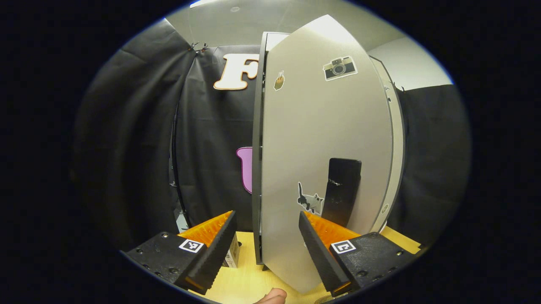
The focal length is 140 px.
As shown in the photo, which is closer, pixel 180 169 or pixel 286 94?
pixel 286 94

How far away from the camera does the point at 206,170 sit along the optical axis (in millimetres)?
632

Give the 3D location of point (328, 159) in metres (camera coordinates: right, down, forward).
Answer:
(0.074, 0.008, 0.157)

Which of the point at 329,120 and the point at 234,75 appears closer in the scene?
the point at 329,120

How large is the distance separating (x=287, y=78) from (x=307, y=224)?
0.263 m

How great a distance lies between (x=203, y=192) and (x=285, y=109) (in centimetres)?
63.9

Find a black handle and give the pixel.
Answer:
(343, 190)

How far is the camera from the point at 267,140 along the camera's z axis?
0.910 ft

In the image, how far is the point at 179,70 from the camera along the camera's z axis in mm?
457

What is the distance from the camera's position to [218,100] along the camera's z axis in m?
0.601

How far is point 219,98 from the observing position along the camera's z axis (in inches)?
23.57

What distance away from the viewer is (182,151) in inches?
22.21

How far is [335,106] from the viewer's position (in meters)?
0.144

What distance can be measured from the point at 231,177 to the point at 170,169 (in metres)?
0.335

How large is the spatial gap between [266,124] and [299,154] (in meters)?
0.117

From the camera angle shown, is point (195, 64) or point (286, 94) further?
point (195, 64)

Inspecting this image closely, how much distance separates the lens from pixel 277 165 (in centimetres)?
25.1

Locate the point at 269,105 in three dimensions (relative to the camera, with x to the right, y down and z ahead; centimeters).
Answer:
(-0.1, -11.8, 27.1)
